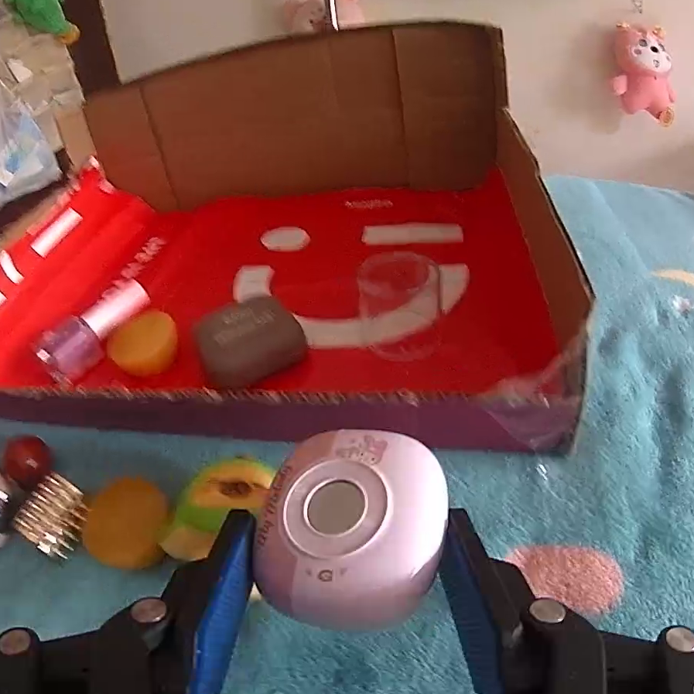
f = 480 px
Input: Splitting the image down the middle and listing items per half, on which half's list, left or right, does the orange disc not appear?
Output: right
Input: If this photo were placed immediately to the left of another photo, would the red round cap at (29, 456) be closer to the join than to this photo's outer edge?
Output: no
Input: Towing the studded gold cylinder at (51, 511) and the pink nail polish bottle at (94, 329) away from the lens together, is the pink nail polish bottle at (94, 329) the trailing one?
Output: no
